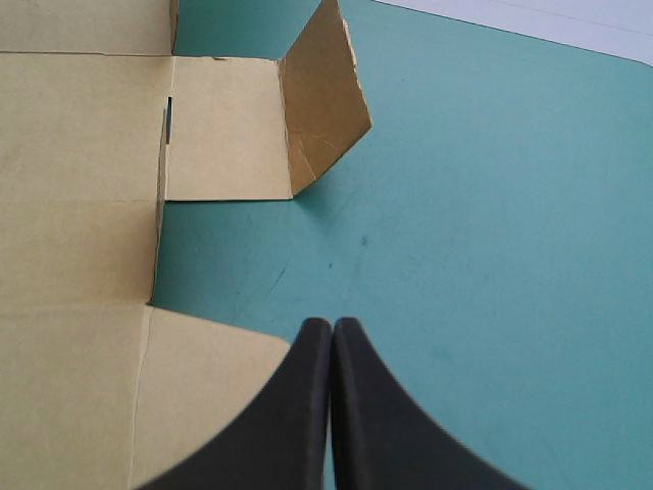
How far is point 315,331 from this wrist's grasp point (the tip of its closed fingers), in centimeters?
1.6

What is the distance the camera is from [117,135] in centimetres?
43.2

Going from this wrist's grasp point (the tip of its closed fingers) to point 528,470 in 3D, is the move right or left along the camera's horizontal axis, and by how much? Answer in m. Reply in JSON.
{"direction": "right", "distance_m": 0.127}

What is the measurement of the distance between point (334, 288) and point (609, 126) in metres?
0.360

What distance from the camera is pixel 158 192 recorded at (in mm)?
403

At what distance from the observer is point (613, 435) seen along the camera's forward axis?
34.1 cm

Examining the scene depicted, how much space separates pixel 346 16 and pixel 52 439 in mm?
497

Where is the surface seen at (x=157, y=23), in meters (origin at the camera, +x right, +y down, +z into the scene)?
(-0.173, -0.204, 0.524)

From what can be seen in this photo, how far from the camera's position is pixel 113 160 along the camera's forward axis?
416 mm

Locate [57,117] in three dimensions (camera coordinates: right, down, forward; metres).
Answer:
(-0.228, -0.088, 0.434)

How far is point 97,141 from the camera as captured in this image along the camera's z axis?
0.425 meters

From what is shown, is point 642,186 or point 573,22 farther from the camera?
point 573,22

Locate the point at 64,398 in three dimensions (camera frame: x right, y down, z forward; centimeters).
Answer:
(-15.6, 10.7, 30.6)

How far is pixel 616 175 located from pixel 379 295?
28.2cm

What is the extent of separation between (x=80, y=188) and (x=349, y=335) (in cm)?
35.2

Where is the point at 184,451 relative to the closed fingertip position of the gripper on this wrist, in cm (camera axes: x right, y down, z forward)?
(-8.4, 10.3, 17.6)

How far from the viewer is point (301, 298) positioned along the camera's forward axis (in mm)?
368

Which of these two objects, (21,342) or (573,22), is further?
(573,22)

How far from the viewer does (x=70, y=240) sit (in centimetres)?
36.8

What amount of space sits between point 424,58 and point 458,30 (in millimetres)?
77

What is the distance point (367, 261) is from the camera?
39.3cm

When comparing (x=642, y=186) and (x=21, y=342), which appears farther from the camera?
(x=642, y=186)

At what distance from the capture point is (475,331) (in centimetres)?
37.2

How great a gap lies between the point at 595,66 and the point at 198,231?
49.3 centimetres

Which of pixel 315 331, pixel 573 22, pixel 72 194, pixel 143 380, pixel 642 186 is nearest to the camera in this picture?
pixel 315 331

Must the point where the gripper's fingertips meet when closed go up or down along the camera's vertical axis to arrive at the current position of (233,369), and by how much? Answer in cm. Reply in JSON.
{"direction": "down", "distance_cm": 6.4}

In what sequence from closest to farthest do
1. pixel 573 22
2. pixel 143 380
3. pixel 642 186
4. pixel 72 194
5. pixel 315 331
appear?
pixel 315 331
pixel 143 380
pixel 72 194
pixel 642 186
pixel 573 22
